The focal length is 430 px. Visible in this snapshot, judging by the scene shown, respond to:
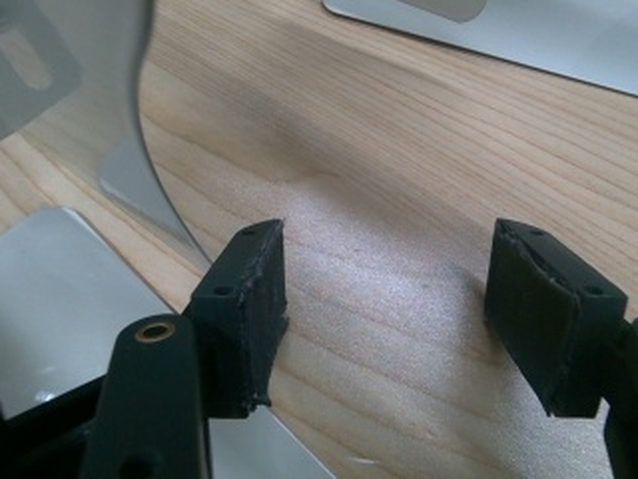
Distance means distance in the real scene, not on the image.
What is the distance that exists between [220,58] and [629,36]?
0.15m

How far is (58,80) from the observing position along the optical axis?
0.513ft

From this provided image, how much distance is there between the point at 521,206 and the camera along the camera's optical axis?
119 millimetres

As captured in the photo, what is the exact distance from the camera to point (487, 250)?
0.372ft

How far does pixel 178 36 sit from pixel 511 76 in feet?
0.40

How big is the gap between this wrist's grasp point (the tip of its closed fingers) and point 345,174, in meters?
0.03

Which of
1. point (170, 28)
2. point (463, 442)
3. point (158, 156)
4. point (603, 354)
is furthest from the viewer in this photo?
point (170, 28)

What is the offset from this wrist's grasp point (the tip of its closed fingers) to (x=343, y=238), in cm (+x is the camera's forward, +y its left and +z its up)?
(0.7, 1.1, 0.7)

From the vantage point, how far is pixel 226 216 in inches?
4.89

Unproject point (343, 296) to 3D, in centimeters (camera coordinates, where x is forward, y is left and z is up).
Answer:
(11.0, -0.7, -1.4)

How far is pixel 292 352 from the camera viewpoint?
0.342 feet

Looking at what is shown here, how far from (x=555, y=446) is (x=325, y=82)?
0.12m

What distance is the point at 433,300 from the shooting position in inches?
4.24

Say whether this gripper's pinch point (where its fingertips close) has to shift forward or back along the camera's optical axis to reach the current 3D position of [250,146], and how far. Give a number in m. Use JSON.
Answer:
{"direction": "forward", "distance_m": 0.025}

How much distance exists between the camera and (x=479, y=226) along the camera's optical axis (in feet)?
0.38

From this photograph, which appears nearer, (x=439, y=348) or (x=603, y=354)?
(x=603, y=354)

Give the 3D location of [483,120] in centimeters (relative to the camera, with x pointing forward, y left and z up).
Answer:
(13.6, -5.3, 3.8)

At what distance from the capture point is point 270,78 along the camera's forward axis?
151 mm

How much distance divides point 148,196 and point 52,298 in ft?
0.12

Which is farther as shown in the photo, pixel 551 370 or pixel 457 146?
pixel 457 146

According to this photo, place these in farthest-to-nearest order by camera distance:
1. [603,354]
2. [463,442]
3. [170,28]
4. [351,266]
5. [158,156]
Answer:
[170,28]
[158,156]
[351,266]
[463,442]
[603,354]

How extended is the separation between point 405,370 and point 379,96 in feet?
0.29

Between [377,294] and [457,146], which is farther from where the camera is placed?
[457,146]

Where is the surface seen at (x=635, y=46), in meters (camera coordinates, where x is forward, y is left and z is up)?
(0.147, -0.114, 0.070)

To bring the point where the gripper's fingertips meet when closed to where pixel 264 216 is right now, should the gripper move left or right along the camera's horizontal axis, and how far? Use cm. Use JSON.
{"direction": "left", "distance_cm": 3.3}

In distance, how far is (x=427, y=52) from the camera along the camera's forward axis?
15.3cm

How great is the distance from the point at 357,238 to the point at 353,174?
2.2 centimetres
